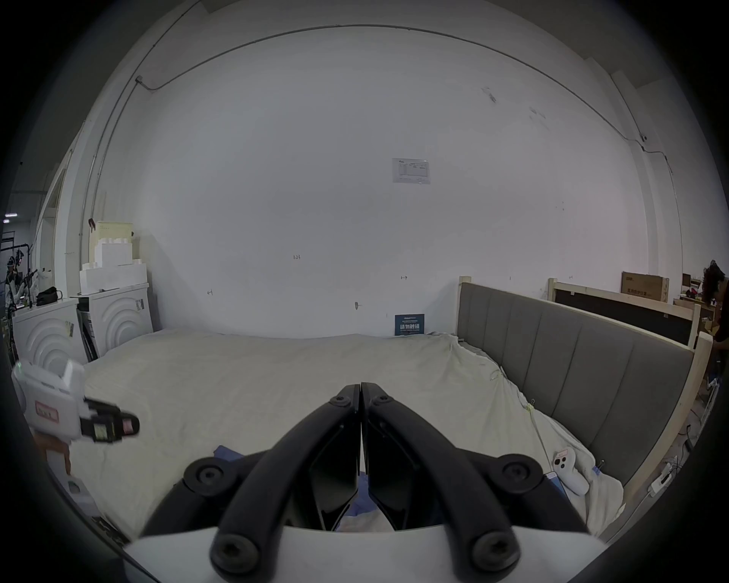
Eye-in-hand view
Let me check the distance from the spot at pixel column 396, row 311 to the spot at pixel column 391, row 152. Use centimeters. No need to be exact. 97
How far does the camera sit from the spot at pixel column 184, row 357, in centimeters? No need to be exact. 77
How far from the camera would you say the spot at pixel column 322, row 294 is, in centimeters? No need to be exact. 123
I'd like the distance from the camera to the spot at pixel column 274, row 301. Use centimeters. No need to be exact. 123
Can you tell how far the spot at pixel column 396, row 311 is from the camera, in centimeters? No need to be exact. 125
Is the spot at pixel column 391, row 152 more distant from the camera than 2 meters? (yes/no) no
